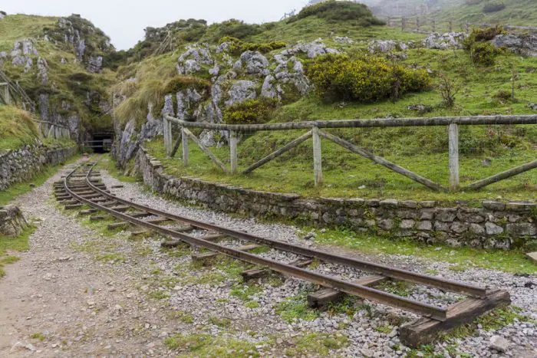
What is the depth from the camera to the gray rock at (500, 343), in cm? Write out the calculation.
Edge pixels: (489, 344), (509, 344)
Real size across the view ≈ 19.8 cm
Size in pixels = 509 − 489 = 20 px
Focal length ≈ 370 px
Depth = focal length × real size / size in pixels = 370 × 19.8 / 20 = 366.3 cm
